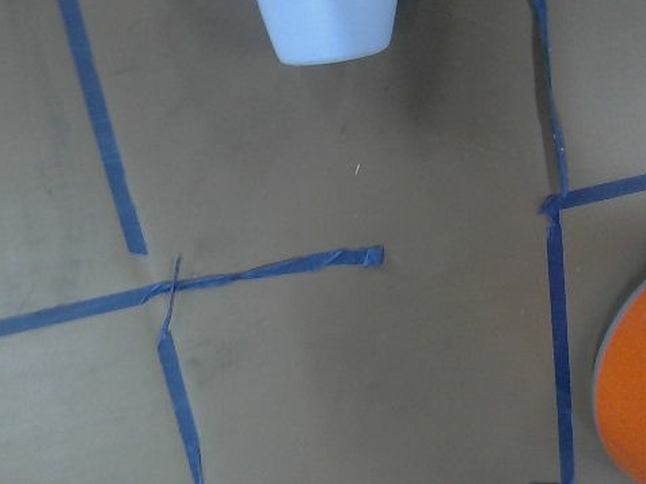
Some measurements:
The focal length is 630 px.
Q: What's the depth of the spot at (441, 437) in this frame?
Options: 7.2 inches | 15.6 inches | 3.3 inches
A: 15.6 inches
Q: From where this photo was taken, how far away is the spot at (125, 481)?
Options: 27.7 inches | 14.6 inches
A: 14.6 inches
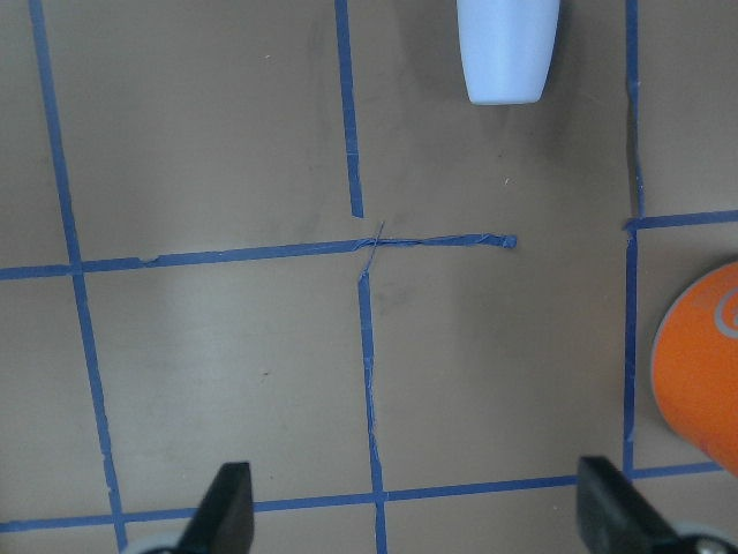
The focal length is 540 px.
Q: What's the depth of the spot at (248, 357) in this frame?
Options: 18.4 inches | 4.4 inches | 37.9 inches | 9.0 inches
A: 18.4 inches
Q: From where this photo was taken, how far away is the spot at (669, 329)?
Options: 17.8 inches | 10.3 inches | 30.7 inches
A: 17.8 inches
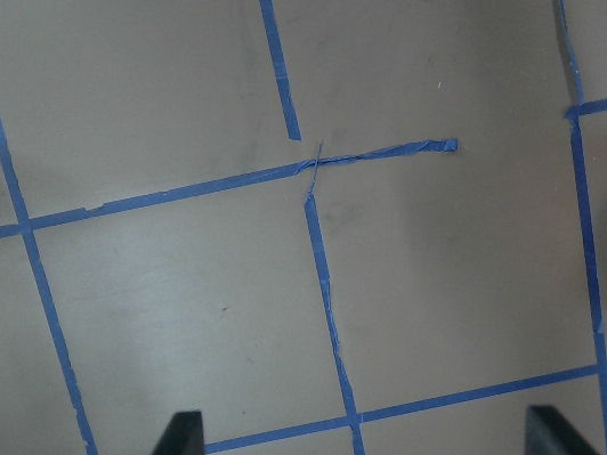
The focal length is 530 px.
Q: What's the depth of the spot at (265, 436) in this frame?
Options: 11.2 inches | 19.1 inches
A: 19.1 inches
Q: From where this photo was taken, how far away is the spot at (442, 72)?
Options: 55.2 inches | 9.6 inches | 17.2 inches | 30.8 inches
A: 17.2 inches
